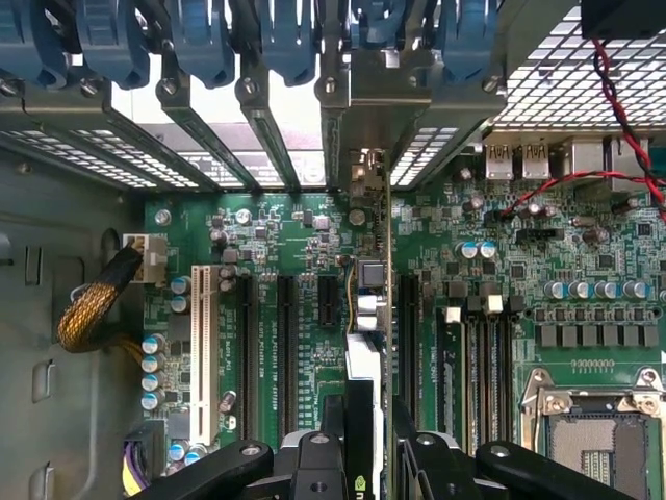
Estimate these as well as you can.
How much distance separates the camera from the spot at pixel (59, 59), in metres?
0.098 metres

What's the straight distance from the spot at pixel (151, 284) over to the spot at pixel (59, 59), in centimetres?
13.1 centimetres

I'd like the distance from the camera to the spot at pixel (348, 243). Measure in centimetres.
21.2 centimetres

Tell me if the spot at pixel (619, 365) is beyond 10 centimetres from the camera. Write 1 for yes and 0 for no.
1

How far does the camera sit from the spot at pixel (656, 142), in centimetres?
19.0 centimetres

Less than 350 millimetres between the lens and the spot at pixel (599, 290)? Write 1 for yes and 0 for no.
1

